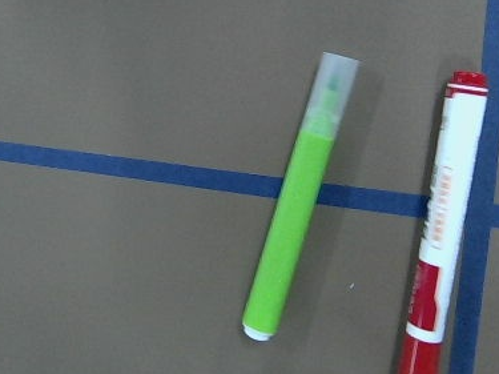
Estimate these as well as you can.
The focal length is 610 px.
Query: What's the distance from my viewpoint to the neon green pen?
A) 22.4 inches
B) 97.3 inches
C) 10.7 inches
D) 46.7 inches
Result: C
Query: open gripper how much for the neon green pen?
Result: 0.7 inches
Query: how long the neon green pen in real life
A) 1.1 inches
B) 5.3 inches
C) 2.4 inches
D) 0.5 inches
Result: B
